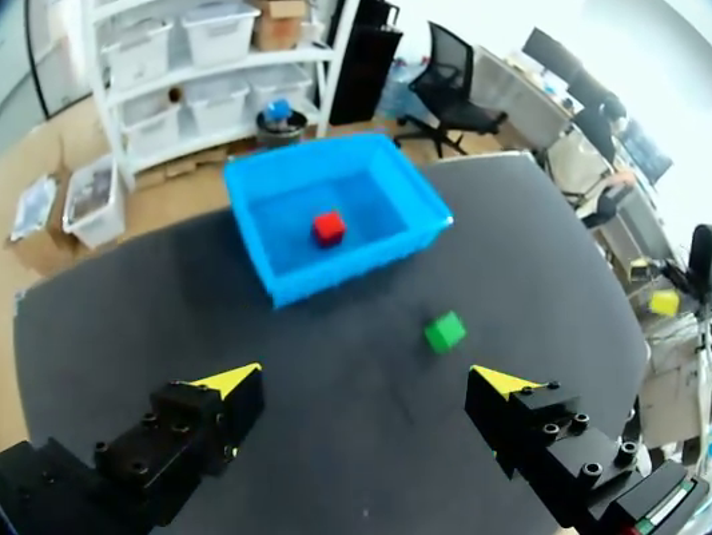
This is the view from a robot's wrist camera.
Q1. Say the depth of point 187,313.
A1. about 26.4 cm

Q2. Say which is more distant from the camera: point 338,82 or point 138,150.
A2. point 338,82

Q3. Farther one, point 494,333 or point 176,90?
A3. point 176,90

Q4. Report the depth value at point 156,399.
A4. about 6.3 cm

